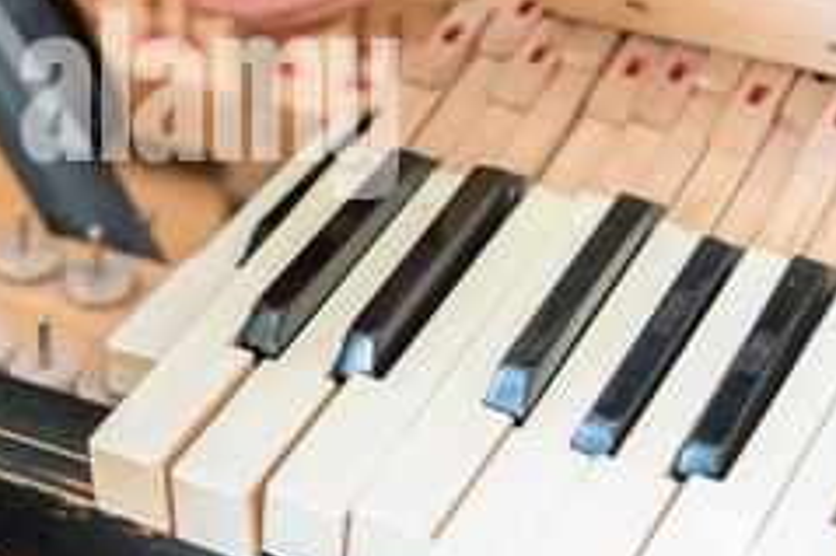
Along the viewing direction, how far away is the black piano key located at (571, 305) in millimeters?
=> roughly 969 mm
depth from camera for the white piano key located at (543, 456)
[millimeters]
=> roughly 928 mm
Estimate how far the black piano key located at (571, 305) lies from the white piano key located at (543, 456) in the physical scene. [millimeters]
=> roughly 58 mm
